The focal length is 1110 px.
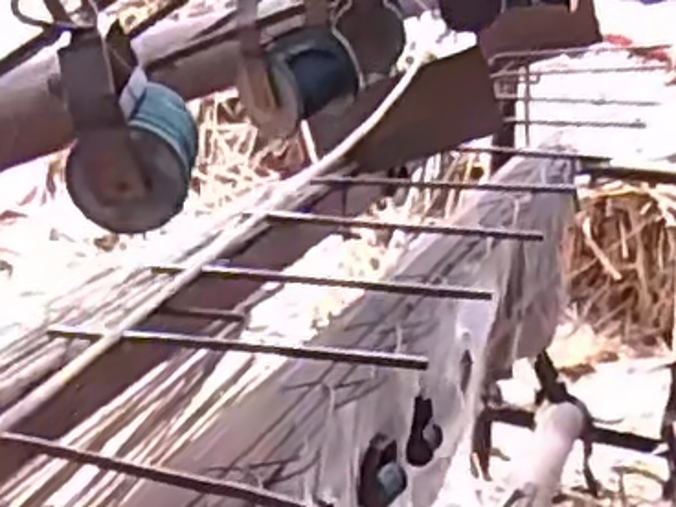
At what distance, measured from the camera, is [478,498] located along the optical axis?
2.232m

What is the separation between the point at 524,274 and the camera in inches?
71.58

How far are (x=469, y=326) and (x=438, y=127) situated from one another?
1.157 feet

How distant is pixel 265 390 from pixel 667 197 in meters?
2.084

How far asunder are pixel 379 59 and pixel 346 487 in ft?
1.836

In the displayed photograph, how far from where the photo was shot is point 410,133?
1248 millimetres

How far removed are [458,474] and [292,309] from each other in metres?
0.934

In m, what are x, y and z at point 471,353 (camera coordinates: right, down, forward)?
(0.181, 0.137, 1.531)

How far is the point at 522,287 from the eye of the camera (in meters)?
1.826

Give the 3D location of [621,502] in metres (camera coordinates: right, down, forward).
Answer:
(0.559, 0.491, 2.218)

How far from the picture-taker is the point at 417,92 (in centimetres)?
122.2

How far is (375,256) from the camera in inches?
54.33

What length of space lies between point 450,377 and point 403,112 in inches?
15.44

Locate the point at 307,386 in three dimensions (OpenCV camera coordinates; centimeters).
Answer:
(-2.8, 12.4, 103.2)

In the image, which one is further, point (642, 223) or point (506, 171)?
point (642, 223)

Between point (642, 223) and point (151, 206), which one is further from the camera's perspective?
point (642, 223)

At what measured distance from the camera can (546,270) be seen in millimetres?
1884

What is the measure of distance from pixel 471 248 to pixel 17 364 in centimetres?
75.3

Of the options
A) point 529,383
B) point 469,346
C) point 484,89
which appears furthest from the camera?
point 529,383

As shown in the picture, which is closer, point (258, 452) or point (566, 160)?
point (258, 452)

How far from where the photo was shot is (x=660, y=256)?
285.3 centimetres

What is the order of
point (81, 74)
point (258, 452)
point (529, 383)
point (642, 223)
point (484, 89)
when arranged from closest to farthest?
1. point (81, 74)
2. point (258, 452)
3. point (484, 89)
4. point (529, 383)
5. point (642, 223)

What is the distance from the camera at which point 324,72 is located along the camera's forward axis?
56.4cm
